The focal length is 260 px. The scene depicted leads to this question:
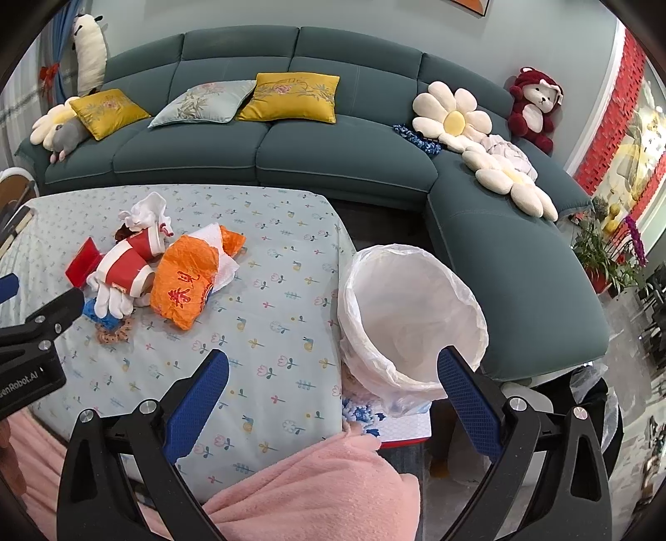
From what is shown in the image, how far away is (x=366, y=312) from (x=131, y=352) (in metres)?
0.450

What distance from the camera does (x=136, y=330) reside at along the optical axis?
0.294 metres

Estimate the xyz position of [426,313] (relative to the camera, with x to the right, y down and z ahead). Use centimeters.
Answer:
(19.0, 6.9, 51.0)

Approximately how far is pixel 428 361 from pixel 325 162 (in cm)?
72.9

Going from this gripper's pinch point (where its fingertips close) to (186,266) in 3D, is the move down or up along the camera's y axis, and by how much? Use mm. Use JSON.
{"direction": "up", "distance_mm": 57}

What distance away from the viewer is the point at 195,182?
86.4cm

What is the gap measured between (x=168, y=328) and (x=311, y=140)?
0.806m

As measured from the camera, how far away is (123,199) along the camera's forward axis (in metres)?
0.459

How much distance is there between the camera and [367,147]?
88.2 centimetres

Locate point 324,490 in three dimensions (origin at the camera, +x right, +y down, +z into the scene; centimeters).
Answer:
(-0.9, 19.4, 18.1)

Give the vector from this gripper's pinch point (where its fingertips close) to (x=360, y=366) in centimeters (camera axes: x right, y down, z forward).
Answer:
(3.2, 7.5, 19.4)

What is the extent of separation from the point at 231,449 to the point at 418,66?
174.0cm

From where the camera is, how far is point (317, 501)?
168 mm

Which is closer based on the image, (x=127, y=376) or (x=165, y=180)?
(x=127, y=376)

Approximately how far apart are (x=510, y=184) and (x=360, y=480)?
3.490ft

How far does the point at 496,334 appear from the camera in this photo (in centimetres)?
51.7

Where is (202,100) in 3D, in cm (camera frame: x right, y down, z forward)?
(-56.9, -77.7, 80.5)

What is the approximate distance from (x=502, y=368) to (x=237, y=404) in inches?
21.90

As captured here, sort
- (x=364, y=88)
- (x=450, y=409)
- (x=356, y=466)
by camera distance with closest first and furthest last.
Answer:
(x=356, y=466) → (x=450, y=409) → (x=364, y=88)

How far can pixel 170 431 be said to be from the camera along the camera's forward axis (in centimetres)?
5.9

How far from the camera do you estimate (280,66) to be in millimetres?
1012

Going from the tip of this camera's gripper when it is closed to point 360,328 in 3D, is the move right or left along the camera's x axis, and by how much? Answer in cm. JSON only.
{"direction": "right", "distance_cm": 3.2}

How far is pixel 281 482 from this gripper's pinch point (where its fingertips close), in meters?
0.199

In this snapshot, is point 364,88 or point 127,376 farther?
point 364,88

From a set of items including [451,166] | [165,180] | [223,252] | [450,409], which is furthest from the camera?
[451,166]

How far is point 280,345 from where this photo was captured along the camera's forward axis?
0.332m
